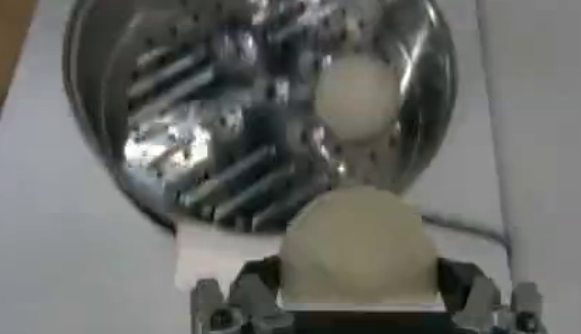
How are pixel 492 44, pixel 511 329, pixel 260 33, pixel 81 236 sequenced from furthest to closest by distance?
pixel 492 44
pixel 81 236
pixel 260 33
pixel 511 329

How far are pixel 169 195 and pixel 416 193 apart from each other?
1.005 feet

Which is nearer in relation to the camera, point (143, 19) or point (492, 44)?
point (143, 19)

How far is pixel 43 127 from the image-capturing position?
0.56 metres

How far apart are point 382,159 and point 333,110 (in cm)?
6.3

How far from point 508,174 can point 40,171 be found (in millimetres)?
551

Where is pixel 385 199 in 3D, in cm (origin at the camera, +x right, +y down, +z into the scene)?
(4.1, 1.4, 19.8)

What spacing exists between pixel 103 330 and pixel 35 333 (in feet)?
0.20

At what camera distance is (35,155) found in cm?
54.6

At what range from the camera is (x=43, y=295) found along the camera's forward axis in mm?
491

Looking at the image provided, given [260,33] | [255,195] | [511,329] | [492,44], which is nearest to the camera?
[511,329]

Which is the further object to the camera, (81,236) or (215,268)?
(81,236)

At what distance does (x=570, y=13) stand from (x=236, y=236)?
0.65m

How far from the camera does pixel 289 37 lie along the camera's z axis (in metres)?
0.45

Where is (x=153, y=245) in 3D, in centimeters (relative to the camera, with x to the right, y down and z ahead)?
(-14.6, 8.4, 51.7)

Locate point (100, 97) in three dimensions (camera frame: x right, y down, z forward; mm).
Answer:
(-152, -56, 394)

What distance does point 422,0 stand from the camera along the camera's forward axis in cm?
39.9

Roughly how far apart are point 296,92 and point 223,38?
8.7cm

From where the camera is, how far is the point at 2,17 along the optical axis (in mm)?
1475

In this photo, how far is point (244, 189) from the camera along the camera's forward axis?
0.39 meters

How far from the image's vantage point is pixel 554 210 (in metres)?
0.56

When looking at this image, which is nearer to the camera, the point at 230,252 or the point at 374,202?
the point at 374,202

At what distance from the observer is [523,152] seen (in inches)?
23.00
